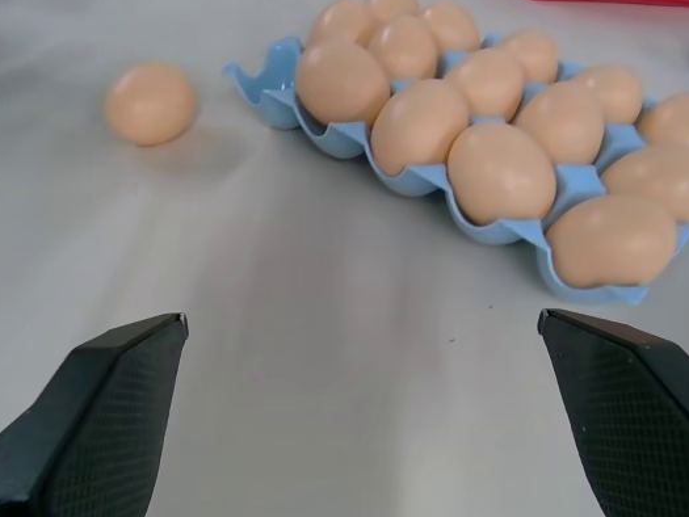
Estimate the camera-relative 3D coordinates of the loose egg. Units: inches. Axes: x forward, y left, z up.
10.4, 3.8, 3.7
